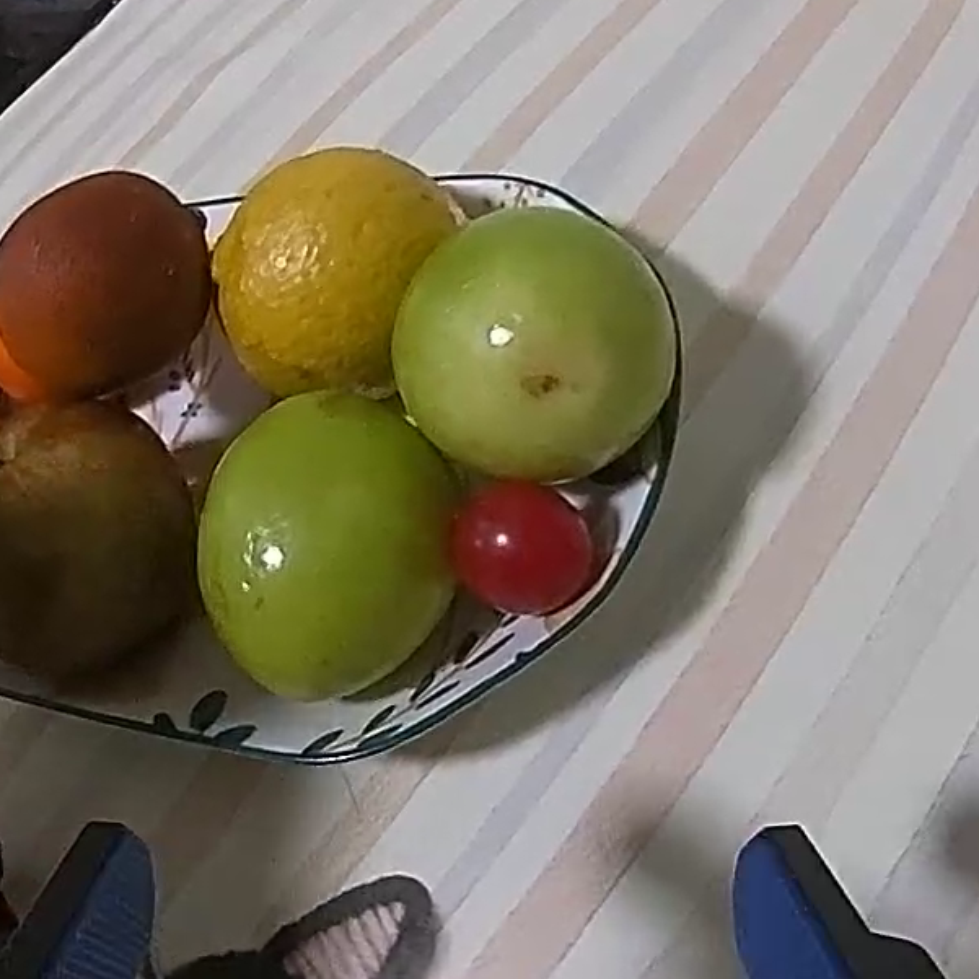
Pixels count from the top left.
[request] In standard image coordinates, is the x value of the brown pear at (x=56, y=531) greater than half the image width?
A. no B. yes
[reply] A. no
[request] Explaining to a person looking back at the camera: is the small red fruit at (x=520, y=543) on their right or left relative to the brown pear at (x=56, y=531)?
A. right B. left
[reply] B. left
